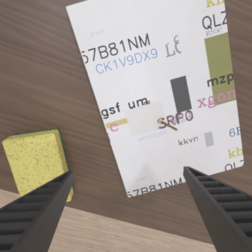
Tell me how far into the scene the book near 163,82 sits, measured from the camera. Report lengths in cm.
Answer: ~21.8 centimetres.
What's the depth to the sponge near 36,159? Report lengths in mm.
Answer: ~232 millimetres.
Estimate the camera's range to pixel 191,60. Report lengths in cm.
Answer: ~21.3 centimetres.
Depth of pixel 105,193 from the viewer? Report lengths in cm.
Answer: ~27.5 centimetres.
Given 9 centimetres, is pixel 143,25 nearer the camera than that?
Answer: No.
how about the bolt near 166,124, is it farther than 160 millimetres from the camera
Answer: Yes.
